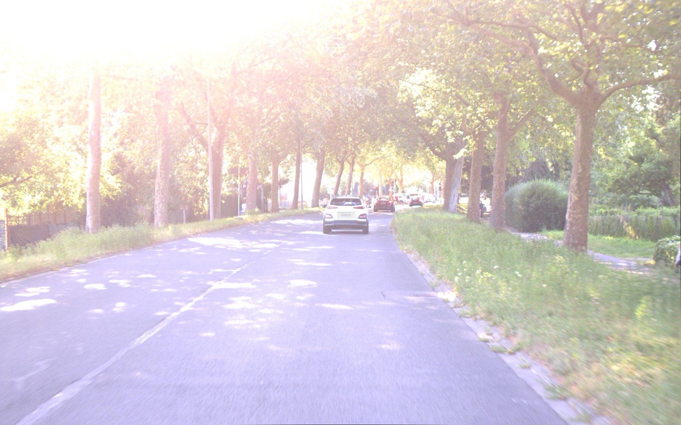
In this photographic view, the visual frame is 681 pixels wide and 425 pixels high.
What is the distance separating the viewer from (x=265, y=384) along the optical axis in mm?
9971

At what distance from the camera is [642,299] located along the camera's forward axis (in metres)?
13.6

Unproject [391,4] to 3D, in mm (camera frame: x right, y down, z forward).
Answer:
(1325, -5051, 30340)

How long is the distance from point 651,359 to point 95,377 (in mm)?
4720

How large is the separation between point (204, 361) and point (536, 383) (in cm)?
320

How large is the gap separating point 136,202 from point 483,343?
184 feet

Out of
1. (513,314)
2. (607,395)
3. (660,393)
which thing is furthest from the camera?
(513,314)

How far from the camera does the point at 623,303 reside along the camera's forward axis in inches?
560

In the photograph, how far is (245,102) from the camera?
6689 cm

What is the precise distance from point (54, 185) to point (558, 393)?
1794 inches

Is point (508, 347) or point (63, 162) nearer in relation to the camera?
point (508, 347)

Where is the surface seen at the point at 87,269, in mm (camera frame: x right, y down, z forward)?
(-5130, 1252, 24831)

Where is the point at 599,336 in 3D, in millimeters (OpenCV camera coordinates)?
(2476, 1209, 11496)

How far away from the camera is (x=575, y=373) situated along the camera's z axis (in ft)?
32.4

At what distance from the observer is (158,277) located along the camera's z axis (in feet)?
74.3

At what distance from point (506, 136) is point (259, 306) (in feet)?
126

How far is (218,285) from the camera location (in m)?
20.8

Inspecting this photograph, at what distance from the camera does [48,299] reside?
17.8 metres

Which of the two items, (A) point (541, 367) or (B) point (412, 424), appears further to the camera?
(A) point (541, 367)

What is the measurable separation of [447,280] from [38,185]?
34.4 meters

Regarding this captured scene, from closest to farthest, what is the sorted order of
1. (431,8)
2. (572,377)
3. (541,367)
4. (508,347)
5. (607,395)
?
(607,395), (572,377), (541,367), (508,347), (431,8)

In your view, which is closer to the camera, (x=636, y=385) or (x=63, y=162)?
(x=636, y=385)

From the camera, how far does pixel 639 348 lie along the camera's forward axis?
35.5 feet
